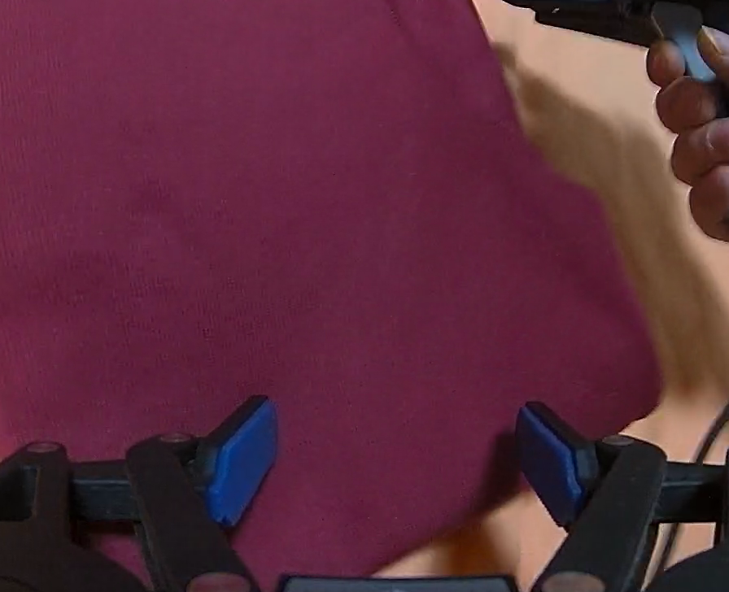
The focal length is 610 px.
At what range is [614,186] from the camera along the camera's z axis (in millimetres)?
342

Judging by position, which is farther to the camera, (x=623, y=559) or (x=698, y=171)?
(x=698, y=171)

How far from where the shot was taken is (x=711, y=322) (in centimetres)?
33.5

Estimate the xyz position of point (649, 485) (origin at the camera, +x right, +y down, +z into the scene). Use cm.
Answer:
(4.3, 3.0, 8.4)

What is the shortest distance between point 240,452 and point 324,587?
0.194 feet

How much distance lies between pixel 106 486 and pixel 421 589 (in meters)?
0.06

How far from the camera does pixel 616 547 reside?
69 mm

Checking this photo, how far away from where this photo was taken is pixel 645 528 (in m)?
0.07

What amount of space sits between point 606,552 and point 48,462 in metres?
0.09

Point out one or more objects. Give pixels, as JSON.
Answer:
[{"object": "maroon garment", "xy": [228, 159]}]

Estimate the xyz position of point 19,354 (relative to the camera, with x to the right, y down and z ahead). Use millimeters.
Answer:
(-88, 15, 138)

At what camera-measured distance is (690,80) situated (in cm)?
18.9

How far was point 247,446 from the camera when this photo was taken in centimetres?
12.3

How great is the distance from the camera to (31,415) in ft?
0.44

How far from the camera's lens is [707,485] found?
0.09 meters
